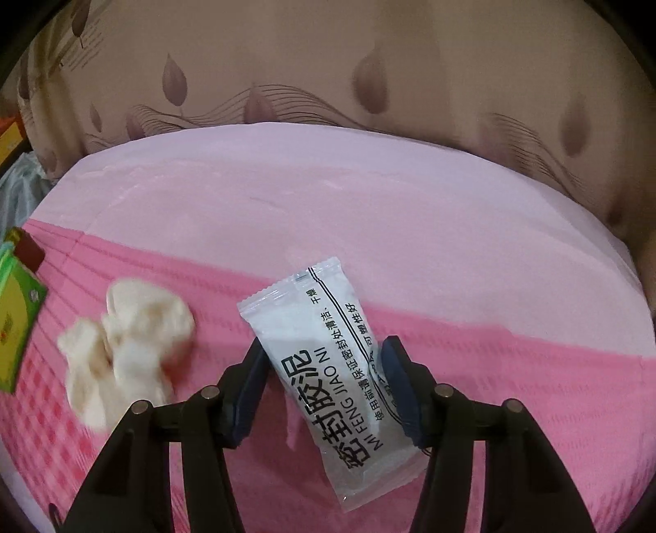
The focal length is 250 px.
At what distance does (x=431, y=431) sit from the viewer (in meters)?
0.061

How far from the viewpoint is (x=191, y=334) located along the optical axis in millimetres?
126

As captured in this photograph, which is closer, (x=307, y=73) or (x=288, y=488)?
(x=288, y=488)

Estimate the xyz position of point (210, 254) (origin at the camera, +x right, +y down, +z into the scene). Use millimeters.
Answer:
(-81, -16, 163)

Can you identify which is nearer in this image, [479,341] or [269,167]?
[479,341]

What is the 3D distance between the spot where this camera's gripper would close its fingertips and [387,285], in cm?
5.2

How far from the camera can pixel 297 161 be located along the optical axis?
0.719 feet

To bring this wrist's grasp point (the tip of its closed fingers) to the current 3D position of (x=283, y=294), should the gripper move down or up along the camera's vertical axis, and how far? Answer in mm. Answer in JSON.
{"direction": "up", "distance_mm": 29}

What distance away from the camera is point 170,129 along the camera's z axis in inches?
12.00

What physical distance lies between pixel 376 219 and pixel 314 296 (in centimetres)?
9.2

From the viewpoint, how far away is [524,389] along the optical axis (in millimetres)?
108

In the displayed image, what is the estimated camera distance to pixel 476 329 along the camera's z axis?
0.431 ft

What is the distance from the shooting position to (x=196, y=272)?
15.5 cm

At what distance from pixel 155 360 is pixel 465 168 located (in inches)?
11.99

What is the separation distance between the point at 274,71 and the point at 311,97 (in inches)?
2.22

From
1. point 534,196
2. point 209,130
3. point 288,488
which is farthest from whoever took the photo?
point 209,130

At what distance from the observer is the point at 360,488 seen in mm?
83

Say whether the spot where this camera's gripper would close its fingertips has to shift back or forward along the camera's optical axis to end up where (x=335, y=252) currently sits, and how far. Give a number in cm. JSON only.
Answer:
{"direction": "forward", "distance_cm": 3.3}

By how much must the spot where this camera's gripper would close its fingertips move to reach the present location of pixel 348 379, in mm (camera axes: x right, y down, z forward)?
(8, 7, -28)

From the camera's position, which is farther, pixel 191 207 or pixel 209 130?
pixel 209 130

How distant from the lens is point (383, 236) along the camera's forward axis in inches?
6.67

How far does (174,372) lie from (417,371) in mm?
124

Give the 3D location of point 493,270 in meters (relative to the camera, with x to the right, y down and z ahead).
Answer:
(0.120, -0.005, 0.154)

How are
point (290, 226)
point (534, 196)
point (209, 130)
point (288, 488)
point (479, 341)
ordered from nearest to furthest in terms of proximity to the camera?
1. point (288, 488)
2. point (479, 341)
3. point (290, 226)
4. point (534, 196)
5. point (209, 130)

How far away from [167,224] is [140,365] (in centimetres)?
12.9

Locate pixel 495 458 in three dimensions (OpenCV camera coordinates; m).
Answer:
(0.053, 0.057, 0.050)

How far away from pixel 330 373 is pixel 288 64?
0.302 m
